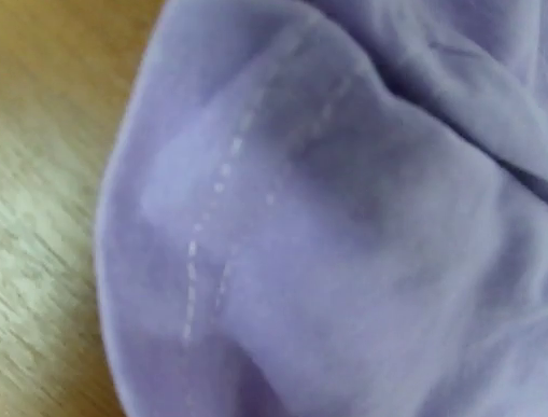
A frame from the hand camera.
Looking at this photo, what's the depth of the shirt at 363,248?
Depth: 8.3 centimetres.
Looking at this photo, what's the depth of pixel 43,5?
Depth: 6.3 centimetres.
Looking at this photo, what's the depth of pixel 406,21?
Depth: 7.8 centimetres.
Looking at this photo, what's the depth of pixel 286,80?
Depth: 7.5 centimetres.
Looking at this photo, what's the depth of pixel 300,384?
Depth: 8.3 centimetres.
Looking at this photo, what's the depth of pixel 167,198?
Depth: 7.2 centimetres.
